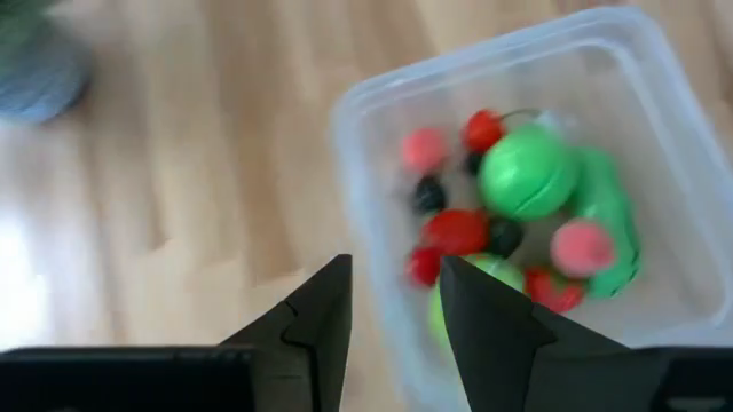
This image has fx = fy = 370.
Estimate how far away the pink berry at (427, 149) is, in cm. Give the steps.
True size ~ 2.8 cm
Endpoints: (404, 158), (446, 143)
Apparent size = sqrt((446 - 404)**2 + (158 - 143)**2) = 45 px
Depth = focal length * true size / apparent size = 370 * 2.8 / 45 = 23.0 cm
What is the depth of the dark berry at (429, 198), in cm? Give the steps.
True size ~ 2.2 cm
Endpoints: (429, 176), (429, 212)
Apparent size = 212 - 176 = 36 px
Depth = focal length * true size / apparent size = 370 * 2.2 / 36 = 22.6 cm
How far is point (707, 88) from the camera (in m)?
0.233
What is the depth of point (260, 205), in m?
0.257
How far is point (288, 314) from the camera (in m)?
0.069
